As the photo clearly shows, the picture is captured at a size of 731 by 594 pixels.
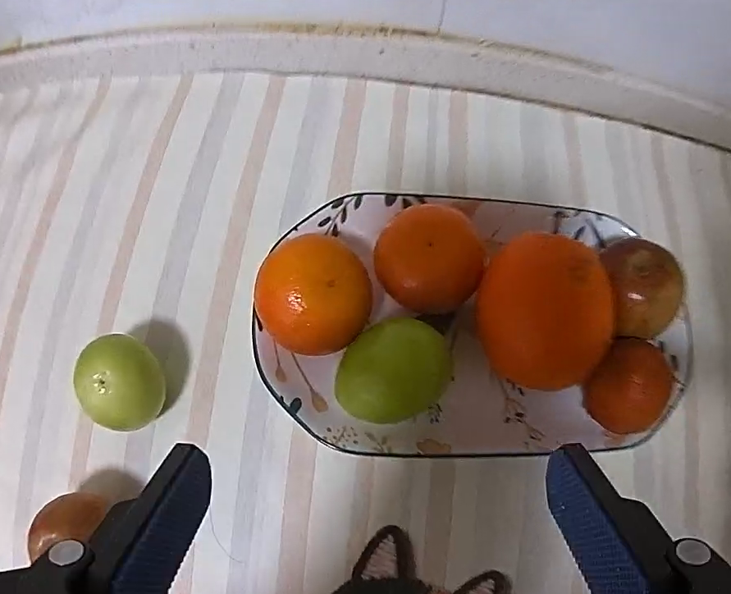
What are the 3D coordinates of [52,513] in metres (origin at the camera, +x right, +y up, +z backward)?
(-0.167, -0.113, -0.211)

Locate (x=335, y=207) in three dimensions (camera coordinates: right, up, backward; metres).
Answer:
(-0.018, 0.056, -0.309)

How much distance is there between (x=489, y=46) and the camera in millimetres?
348

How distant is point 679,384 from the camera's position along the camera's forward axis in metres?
0.276

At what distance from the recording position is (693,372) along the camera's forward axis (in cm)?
30.8

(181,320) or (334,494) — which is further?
(181,320)

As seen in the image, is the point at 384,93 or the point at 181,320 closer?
the point at 181,320

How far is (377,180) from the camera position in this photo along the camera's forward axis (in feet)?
1.149

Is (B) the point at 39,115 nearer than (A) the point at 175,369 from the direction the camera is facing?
No

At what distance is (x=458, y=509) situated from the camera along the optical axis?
0.899 feet

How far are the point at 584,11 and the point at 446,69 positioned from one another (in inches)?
4.71

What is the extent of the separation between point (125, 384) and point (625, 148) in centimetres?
40.8

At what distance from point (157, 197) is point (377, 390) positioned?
219mm

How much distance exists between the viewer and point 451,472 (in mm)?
282

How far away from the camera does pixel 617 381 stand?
24.7 centimetres

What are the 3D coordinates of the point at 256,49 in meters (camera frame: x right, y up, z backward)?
(-0.087, 0.197, -0.360)

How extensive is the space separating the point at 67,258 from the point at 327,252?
0.207 m

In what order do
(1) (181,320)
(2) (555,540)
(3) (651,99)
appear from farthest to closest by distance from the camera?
(3) (651,99) → (1) (181,320) → (2) (555,540)

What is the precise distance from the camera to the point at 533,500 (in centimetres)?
27.6

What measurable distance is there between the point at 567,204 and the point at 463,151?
88 millimetres

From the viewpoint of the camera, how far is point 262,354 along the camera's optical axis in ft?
0.899

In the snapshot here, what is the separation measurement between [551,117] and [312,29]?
205 millimetres

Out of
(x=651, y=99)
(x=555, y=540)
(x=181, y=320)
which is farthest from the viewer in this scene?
(x=651, y=99)
